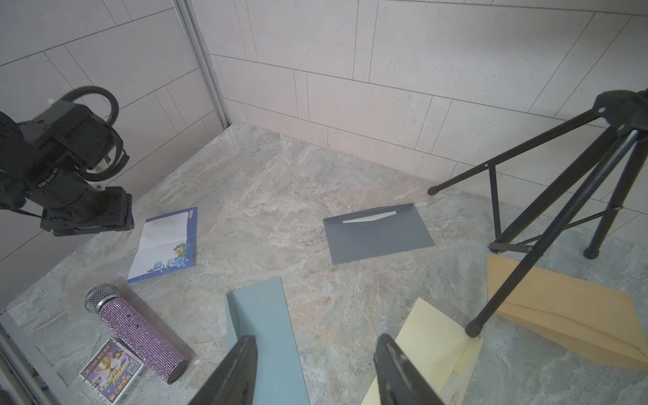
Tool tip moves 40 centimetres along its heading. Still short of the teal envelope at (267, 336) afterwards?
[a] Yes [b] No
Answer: b
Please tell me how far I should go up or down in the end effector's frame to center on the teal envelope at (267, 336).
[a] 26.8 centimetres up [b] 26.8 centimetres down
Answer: b
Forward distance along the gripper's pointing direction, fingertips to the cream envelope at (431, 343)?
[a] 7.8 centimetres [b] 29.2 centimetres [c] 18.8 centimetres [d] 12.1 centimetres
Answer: c
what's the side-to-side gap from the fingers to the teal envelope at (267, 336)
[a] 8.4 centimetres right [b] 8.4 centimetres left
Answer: b
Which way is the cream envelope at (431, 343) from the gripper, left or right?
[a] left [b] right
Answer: b
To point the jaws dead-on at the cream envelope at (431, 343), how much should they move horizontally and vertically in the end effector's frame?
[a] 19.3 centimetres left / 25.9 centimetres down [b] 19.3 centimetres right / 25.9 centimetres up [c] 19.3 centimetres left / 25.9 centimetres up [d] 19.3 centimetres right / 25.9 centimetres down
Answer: d
